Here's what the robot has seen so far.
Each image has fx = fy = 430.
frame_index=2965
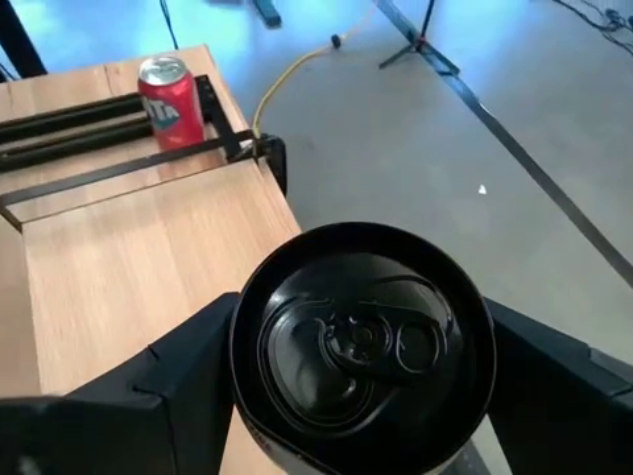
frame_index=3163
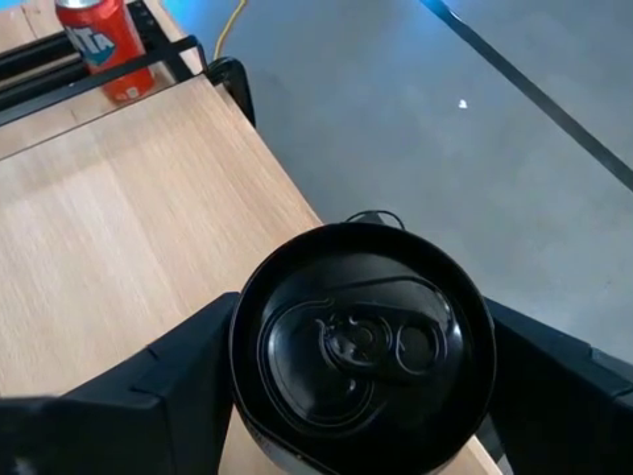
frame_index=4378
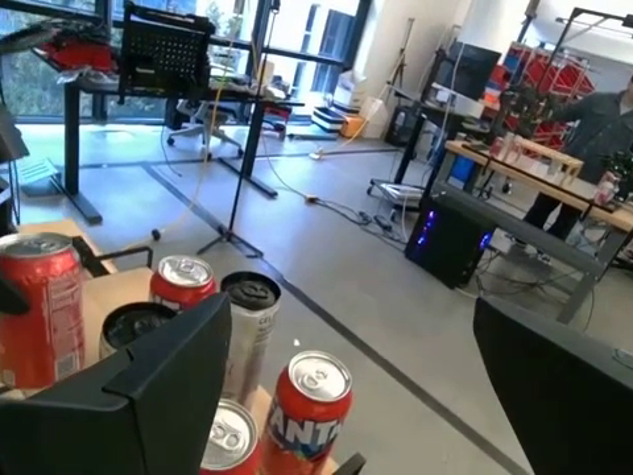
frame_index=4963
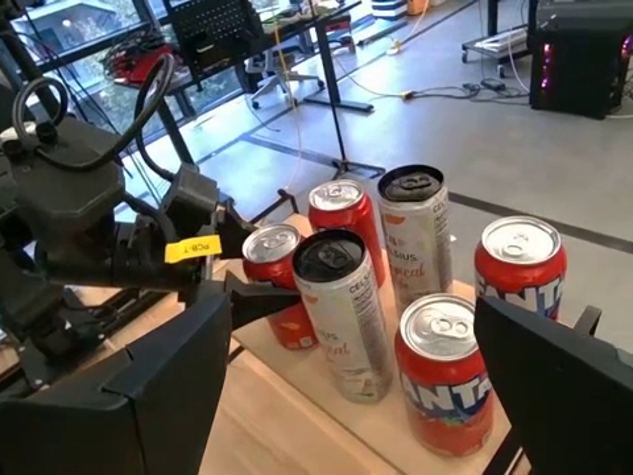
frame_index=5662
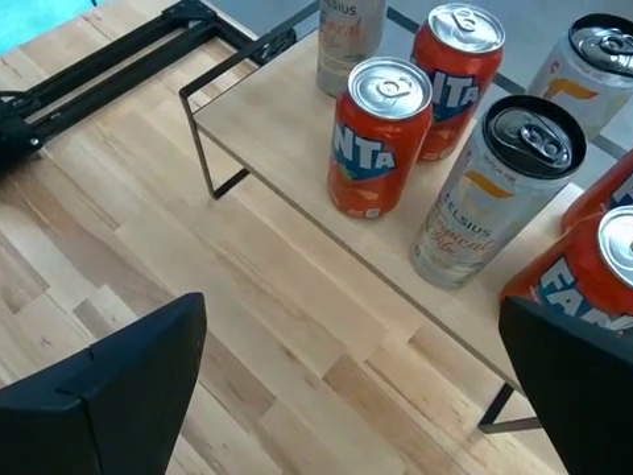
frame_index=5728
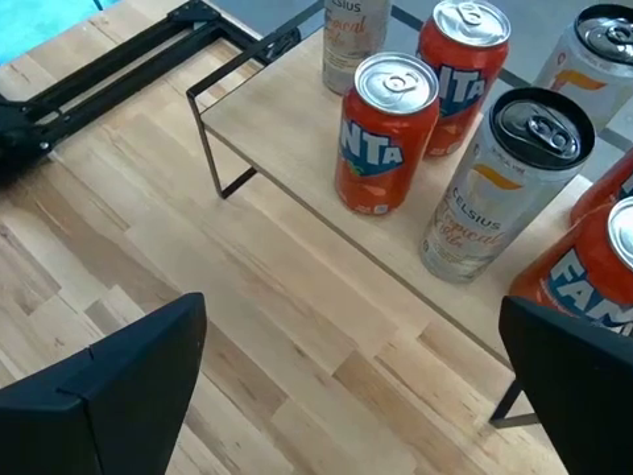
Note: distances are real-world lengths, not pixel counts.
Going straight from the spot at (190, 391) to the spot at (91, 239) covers 48.5 cm.
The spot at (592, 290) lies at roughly 23.9 cm from the camera.
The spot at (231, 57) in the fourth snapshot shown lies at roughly 236.8 cm from the camera.
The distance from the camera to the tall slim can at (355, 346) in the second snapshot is 8.3 cm.
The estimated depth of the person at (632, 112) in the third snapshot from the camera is 289.2 cm.
